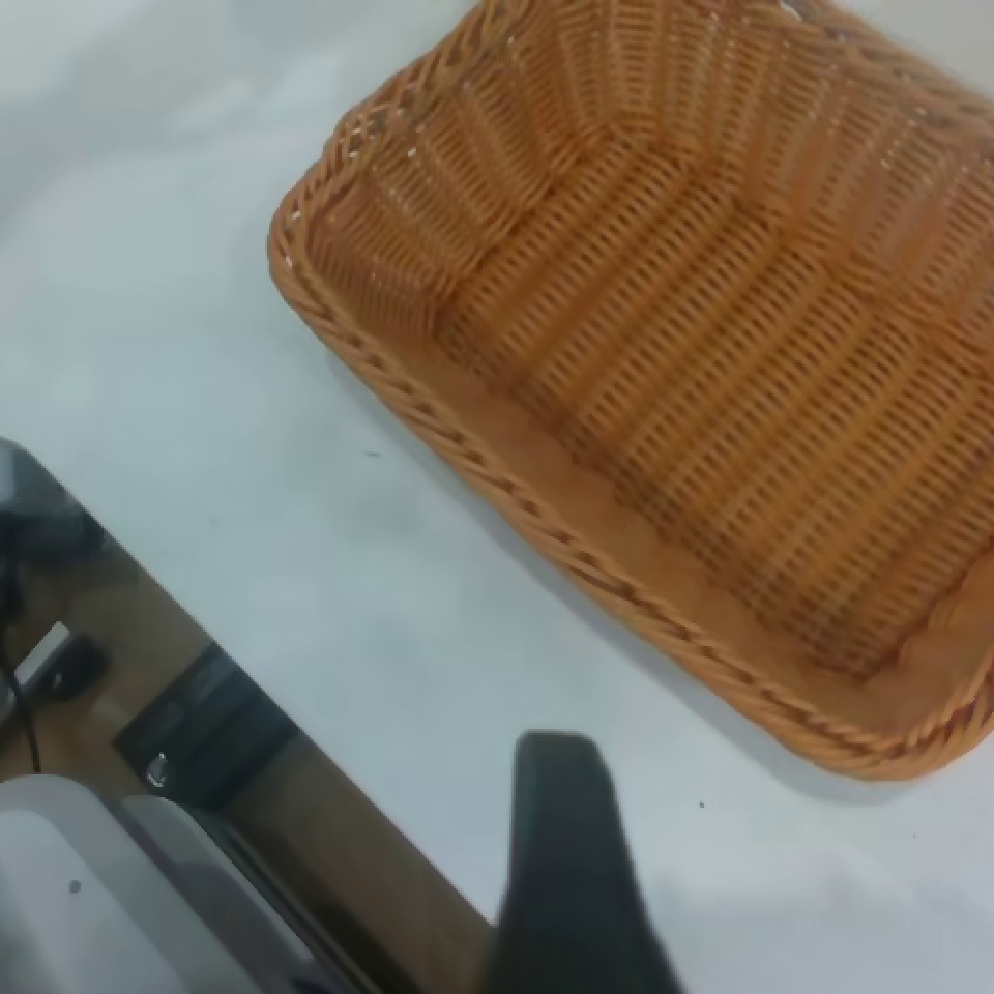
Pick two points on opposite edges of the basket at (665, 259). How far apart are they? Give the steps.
Real span ≈ 20.6 cm
Opposite edges: (559, 566), (939, 72)
Span in the image = √((939 − 559)² + (566 − 72)²) = 623 px
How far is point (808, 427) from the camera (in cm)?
46.4
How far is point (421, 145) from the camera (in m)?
0.47
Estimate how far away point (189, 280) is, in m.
0.56
